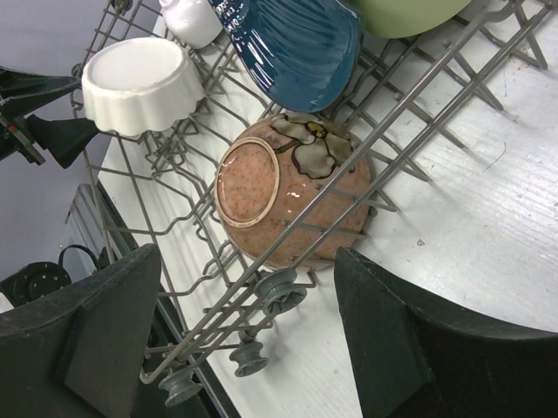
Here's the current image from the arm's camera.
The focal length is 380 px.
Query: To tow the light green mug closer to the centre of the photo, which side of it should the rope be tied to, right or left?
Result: left
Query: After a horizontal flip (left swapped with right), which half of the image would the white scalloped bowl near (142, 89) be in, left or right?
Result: right
